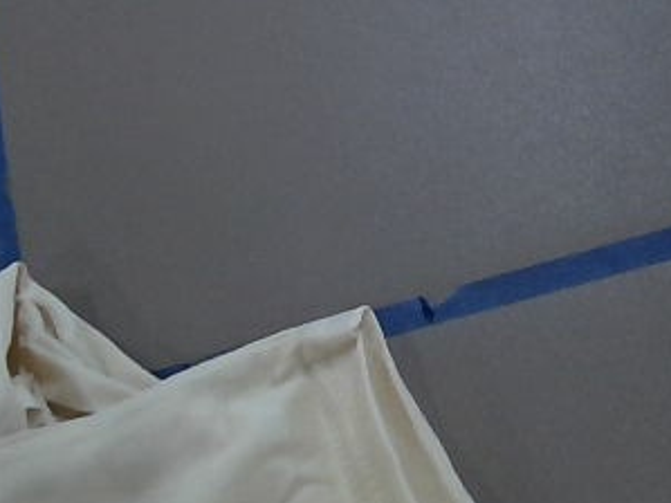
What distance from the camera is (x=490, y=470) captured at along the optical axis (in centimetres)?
29.0

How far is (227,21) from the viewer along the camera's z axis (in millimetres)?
373

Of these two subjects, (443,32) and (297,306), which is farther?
(443,32)

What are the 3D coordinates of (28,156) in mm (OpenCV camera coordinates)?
(-107, -33, 359)

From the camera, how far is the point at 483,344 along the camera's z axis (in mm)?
308

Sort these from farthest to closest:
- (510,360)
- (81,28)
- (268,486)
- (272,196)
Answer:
(81,28)
(272,196)
(510,360)
(268,486)

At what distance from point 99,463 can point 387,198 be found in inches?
4.79

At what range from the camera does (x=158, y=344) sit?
1.057ft

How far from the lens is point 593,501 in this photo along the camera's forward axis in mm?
283

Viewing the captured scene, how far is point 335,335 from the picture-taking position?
30.3cm

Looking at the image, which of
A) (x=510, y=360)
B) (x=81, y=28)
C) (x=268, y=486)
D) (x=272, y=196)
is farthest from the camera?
(x=81, y=28)

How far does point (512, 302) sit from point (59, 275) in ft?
0.48

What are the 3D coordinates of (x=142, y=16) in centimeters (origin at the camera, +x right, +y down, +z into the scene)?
(-7.0, -8.5, 37.9)

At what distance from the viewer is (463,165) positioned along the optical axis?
0.34m

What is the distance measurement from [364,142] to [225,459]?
11.7 centimetres

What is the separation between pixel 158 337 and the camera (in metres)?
0.32

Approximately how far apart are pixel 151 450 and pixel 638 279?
0.15 meters

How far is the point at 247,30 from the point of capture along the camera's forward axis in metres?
0.37

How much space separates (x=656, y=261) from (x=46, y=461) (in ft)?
0.61

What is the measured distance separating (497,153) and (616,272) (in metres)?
0.05

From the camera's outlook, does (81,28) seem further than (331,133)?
Yes

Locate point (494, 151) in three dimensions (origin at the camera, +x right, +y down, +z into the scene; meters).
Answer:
(0.051, -0.032, 0.336)

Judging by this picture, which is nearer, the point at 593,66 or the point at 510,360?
the point at 510,360
